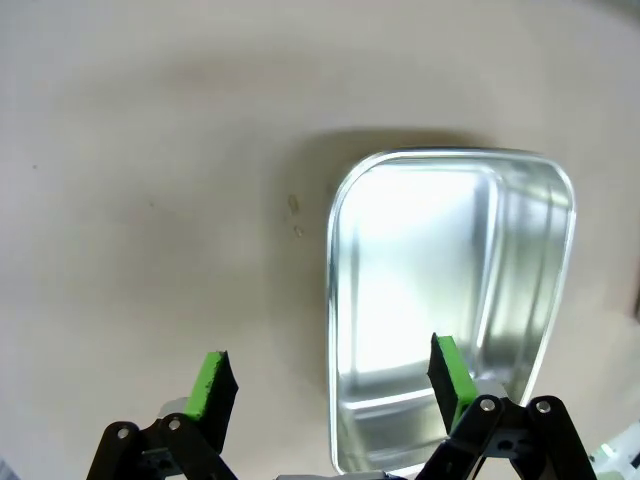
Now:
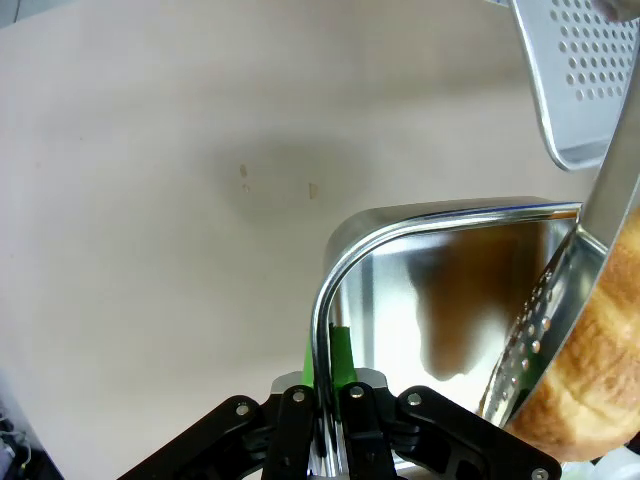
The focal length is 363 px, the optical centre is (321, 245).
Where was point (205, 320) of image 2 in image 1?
[245, 406]
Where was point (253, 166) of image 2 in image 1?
[309, 196]
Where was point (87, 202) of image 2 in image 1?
[56, 262]
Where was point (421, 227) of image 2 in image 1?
moved
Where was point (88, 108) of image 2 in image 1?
[40, 119]
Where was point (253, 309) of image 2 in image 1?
[311, 389]
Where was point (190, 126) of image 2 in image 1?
[202, 136]
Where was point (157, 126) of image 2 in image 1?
[148, 139]
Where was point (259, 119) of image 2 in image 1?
[316, 121]
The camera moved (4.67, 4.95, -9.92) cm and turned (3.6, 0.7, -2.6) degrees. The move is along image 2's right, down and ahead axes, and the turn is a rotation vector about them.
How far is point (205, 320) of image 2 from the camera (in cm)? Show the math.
Same point in image 1: (245, 406)
Lens distortion: too large to triangulate
Estimated depth: about 31.1 cm
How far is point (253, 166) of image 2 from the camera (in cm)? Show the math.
Same point in image 1: (309, 196)
Lens distortion: small
With the camera's turn undone = (309, 196) rotated by (-3.6, -0.7, 2.6) degrees = (306, 218)
Parallax in x = 306 - 253 = 53 px
Pixels from centre = 306 - 321 = -15 px
Depth = (focal length * move right - pixels from centre * move ahead) / parallax = (363 * 4.67 - (-15) * (-9.92)) / 53 = (1695.21 - 148.8) / 53 = 1546.41 / 53 = 29.2 cm
